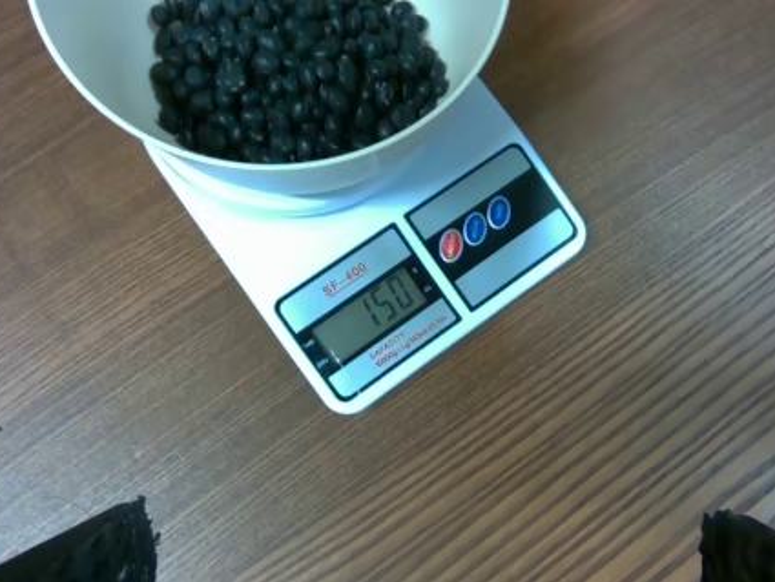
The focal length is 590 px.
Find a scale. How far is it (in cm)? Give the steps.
Position in the image: (382, 265)
Edge pixels: (244, 287), (499, 105)
Size in pixels = √((499 − 244)² + (287 − 105)²) = 313 px
True size ≈ 14.9 cm
Distance from the camera = focal length × true size ÷ size in pixels = 590 × 14.9 ÷ 313 = 28.1 cm
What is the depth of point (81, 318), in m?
0.278
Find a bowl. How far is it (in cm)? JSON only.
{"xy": [95, 33], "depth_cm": 21.7}
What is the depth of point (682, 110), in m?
0.323
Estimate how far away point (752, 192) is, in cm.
31.9
